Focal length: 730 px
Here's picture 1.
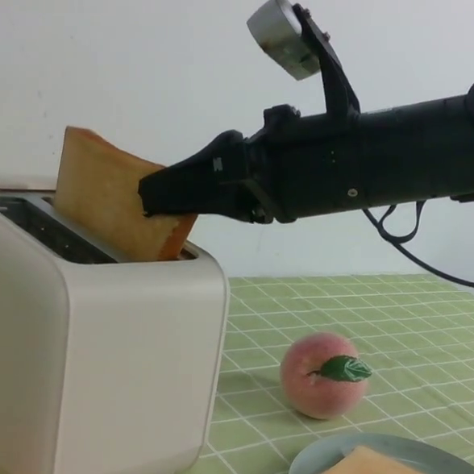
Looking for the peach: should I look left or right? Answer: Right
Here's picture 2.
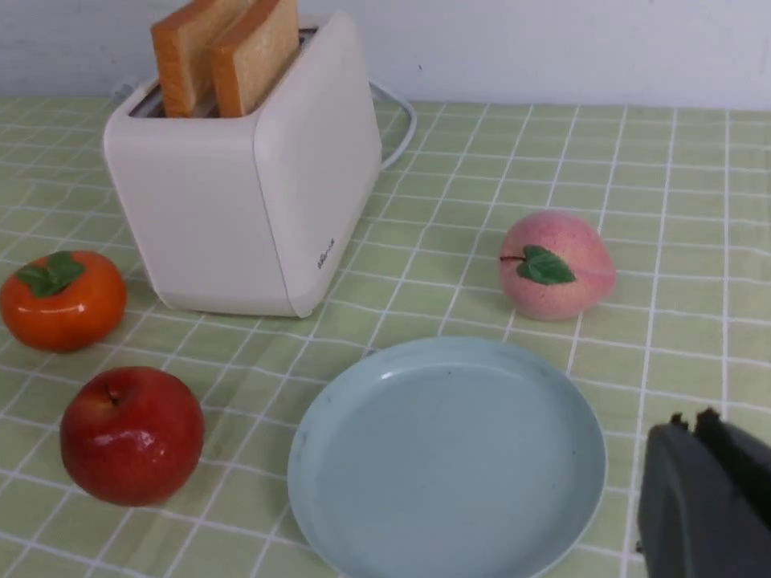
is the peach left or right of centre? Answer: Right
